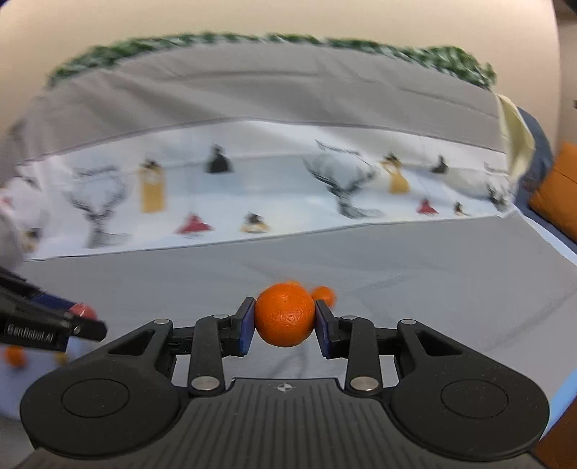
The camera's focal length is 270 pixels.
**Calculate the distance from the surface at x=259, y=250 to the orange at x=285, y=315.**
That's roughly 39.9cm.

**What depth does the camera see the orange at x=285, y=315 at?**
Roughly 12.1cm from the viewpoint.

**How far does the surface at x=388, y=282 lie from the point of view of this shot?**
The camera is 43.0cm from the surface at x=388, y=282.

